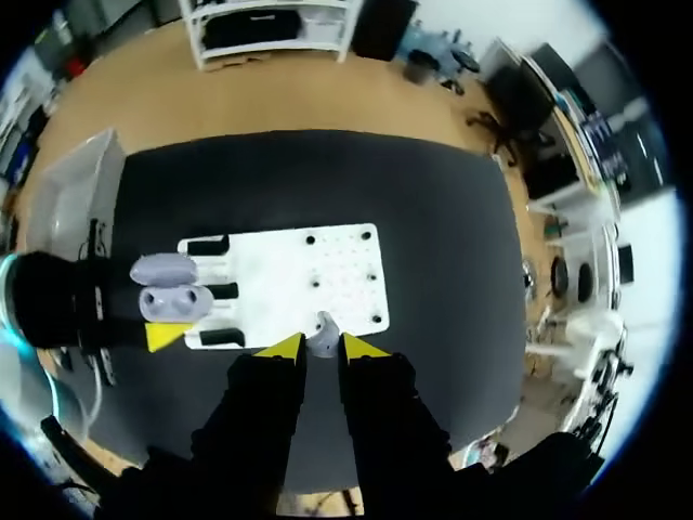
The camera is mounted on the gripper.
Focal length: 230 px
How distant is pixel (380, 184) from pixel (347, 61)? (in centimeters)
175.8 cm
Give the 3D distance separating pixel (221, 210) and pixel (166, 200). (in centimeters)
10.9 cm
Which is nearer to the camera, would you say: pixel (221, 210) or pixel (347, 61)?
pixel (221, 210)
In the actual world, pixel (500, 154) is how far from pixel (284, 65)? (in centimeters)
191.7 cm
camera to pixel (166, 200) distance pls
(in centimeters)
29.8 cm
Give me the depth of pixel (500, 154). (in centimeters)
145.5 cm
